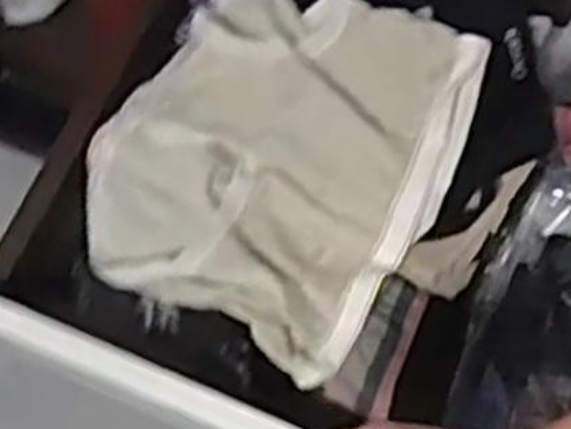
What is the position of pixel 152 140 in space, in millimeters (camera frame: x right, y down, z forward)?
(-91, -51, 765)

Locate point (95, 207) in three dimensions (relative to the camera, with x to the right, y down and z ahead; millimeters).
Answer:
(-133, -5, 778)

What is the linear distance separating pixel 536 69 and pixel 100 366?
1.209 feet

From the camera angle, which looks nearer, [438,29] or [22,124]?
[438,29]

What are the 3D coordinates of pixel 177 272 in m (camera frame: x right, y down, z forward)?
(-0.071, 0.038, 0.722)

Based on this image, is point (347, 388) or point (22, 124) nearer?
point (347, 388)

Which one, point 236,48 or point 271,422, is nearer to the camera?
point 271,422

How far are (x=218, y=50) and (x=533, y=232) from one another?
0.881 ft

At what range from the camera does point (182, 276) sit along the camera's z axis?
2.368 feet

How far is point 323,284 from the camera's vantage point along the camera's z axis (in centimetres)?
72.3

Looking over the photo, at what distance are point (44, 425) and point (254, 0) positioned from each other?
2.534 feet

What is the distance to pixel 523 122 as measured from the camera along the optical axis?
0.747 meters

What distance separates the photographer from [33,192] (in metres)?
1.560

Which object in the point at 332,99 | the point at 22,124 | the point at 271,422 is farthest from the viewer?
the point at 22,124

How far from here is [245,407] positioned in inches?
26.25

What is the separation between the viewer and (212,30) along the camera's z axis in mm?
784

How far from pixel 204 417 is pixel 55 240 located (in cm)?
24.6

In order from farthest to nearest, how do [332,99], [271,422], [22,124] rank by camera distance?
[22,124] → [332,99] → [271,422]

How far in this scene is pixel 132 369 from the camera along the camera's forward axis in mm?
685

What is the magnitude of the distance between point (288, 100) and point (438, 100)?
0.341 feet

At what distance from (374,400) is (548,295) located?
0.149 m

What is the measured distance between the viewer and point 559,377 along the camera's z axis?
0.735m

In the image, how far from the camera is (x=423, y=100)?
2.446 ft
